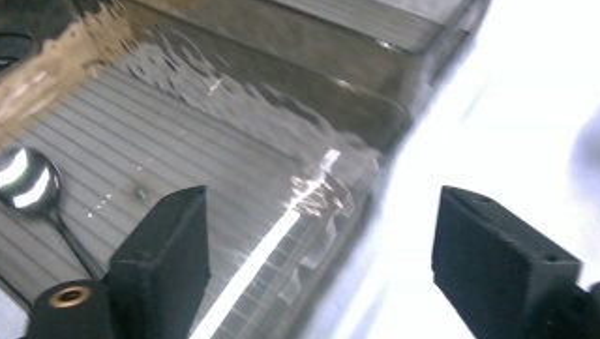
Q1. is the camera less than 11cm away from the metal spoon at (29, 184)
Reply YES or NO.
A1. NO

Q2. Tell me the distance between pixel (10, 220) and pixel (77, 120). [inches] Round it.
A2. 3in

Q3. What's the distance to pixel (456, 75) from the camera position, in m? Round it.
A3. 0.31m

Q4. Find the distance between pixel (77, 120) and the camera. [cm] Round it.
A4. 29cm

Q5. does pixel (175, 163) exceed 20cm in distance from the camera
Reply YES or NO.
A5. YES

